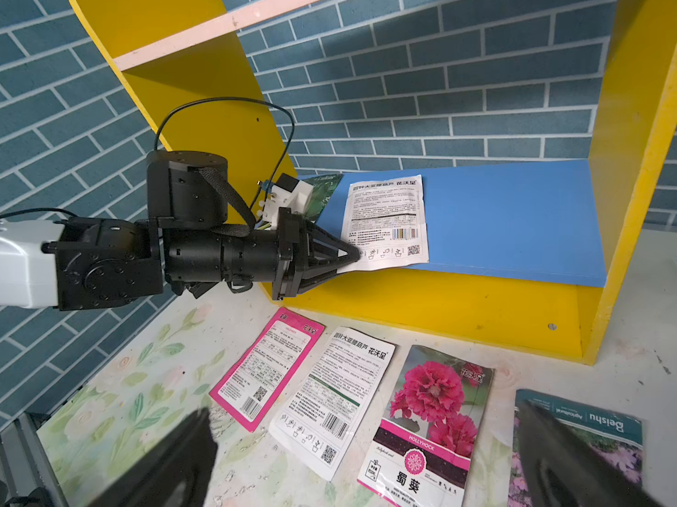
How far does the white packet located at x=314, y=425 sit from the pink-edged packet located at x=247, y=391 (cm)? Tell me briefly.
Close to 13.3 cm.
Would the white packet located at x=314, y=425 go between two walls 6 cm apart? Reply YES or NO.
NO
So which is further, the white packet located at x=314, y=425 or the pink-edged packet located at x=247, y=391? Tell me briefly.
I think the pink-edged packet.
